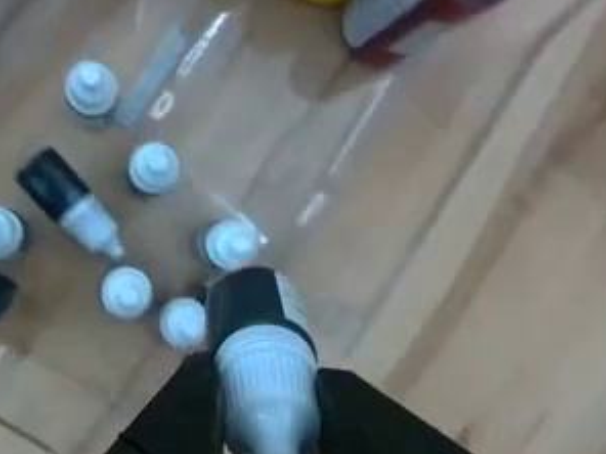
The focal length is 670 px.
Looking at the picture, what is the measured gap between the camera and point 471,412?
1.015 feet

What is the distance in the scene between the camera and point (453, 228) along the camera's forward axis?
1.010 ft

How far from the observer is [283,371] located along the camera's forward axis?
99 mm

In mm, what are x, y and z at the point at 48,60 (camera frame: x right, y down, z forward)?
(-101, -66, 257)

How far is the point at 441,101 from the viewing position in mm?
307

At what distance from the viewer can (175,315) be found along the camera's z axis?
0.229m

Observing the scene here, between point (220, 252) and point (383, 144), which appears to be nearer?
point (220, 252)

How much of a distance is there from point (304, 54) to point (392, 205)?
7.5 centimetres

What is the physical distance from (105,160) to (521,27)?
0.196 metres

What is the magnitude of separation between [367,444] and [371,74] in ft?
0.790

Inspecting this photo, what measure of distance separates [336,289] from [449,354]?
61 millimetres

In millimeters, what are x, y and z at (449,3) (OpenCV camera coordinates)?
(46, -72, 227)

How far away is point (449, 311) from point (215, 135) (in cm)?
13.0

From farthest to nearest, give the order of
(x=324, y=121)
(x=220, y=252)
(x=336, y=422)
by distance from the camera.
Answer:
(x=324, y=121) → (x=220, y=252) → (x=336, y=422)

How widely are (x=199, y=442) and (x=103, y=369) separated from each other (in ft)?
0.672

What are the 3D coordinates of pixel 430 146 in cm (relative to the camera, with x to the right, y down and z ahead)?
(5.5, -3.5, 30.6)

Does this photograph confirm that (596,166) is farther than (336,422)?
Yes

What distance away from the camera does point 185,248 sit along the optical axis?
0.272m

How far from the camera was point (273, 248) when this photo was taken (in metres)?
0.283

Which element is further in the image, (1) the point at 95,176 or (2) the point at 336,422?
(1) the point at 95,176

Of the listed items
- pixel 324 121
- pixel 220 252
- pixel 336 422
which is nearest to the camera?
pixel 336 422

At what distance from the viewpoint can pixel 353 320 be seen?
29.3 centimetres

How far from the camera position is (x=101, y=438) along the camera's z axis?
260mm
